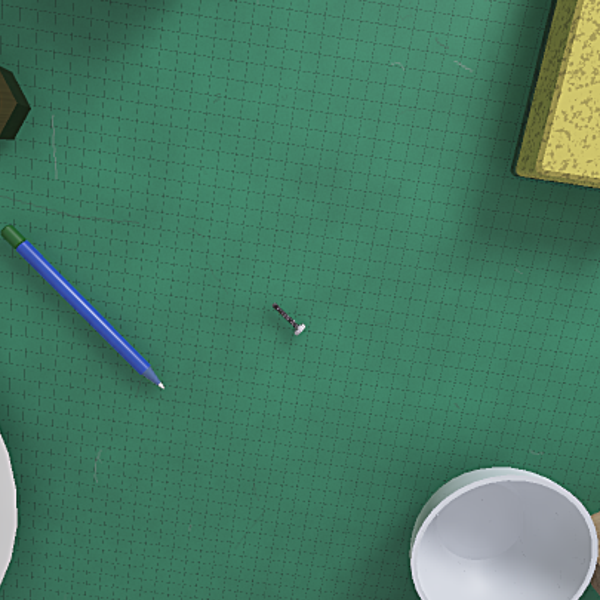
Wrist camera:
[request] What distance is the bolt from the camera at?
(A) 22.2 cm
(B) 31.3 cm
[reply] B
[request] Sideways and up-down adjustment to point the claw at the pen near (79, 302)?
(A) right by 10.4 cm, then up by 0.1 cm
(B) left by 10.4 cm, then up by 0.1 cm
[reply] B
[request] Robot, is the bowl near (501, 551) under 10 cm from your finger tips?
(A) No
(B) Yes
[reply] A
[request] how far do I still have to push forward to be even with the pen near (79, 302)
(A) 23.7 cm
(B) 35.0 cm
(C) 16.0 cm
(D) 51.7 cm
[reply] A
